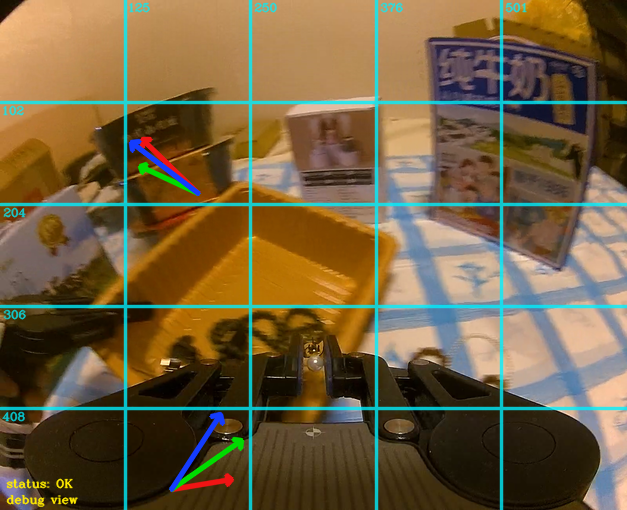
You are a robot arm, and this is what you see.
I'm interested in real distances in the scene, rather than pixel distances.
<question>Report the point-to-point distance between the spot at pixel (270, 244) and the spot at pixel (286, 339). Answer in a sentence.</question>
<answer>My estimate is 147 mm.</answer>
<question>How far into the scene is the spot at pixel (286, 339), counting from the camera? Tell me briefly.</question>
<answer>Maybe 279 mm.</answer>
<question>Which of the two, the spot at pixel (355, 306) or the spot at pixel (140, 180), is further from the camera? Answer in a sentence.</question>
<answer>The spot at pixel (140, 180) is farther.</answer>
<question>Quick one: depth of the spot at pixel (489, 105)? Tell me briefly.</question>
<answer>267 mm or so.</answer>
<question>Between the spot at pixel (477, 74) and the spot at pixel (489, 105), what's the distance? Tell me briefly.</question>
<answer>About 42 mm apart.</answer>
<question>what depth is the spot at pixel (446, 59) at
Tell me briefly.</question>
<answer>Somewhere near 271 mm.</answer>
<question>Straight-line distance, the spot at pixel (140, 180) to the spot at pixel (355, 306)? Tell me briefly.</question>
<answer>~332 mm</answer>
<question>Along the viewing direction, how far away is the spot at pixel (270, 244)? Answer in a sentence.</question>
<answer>The spot at pixel (270, 244) sits about 381 mm away.</answer>
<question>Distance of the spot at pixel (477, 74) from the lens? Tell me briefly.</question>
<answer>254 mm from the camera.</answer>
